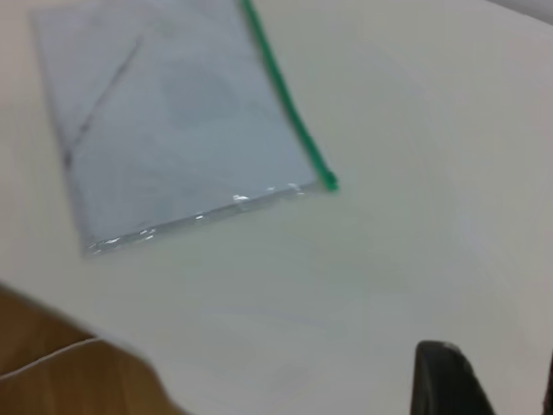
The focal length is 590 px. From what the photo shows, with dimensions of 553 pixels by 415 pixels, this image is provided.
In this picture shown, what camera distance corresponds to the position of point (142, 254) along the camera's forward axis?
1.688ft

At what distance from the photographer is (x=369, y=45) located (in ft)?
2.23

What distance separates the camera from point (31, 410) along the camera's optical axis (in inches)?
46.48

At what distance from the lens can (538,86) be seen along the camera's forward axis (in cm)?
66.8

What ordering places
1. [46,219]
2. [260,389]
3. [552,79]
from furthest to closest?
[552,79], [46,219], [260,389]

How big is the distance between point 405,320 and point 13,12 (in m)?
0.52

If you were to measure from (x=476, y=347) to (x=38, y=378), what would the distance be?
99.8 cm

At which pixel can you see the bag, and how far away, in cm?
(175, 117), 59.9 cm

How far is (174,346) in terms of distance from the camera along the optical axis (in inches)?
18.60

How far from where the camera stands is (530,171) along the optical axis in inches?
23.67

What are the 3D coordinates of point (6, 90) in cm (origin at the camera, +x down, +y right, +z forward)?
(-11.6, -26.9, 59.8)

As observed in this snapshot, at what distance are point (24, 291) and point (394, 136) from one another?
0.38m

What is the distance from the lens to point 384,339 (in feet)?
1.61

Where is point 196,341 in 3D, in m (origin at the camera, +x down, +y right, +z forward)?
(0.108, -0.064, 0.476)

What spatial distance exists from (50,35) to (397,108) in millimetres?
377

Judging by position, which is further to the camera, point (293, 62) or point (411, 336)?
point (293, 62)

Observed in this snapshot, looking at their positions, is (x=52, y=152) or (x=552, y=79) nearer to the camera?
(x=52, y=152)

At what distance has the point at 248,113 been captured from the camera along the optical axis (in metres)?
0.61

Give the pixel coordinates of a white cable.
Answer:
[28, 364]
